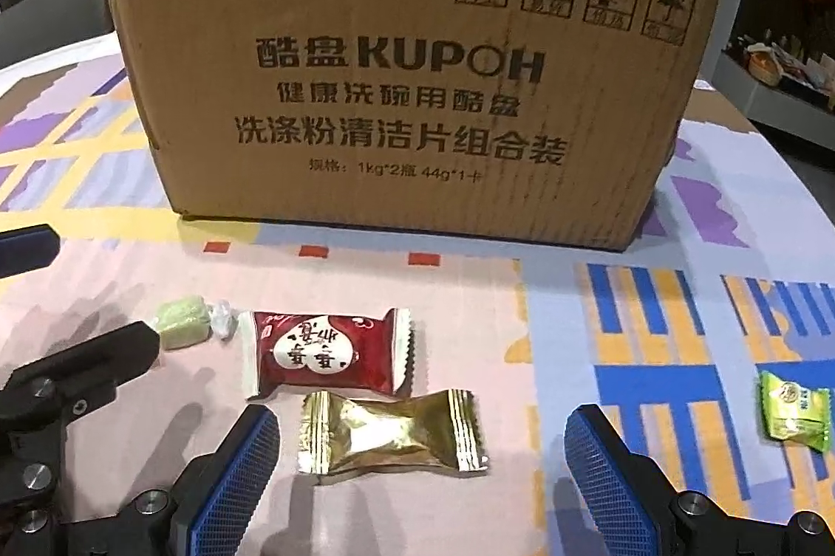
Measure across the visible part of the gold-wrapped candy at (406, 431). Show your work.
True size ~ 6.0 cm
Endpoints: (301, 433), (480, 431)
Size in pixels = sqrt((480 - 301)**2 + (433 - 431)**2) = 179 px
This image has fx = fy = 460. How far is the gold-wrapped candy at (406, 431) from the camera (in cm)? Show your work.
Distance = focal length * true size / size in pixels = 460 * 6.0 / 179 = 15.4 cm
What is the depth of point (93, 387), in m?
0.098
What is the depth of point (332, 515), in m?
0.129
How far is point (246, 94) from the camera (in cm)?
15.7
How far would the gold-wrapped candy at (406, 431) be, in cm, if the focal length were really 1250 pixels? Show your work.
Distance = focal length * true size / size in pixels = 1250 * 6.0 / 179 = 41.9 cm
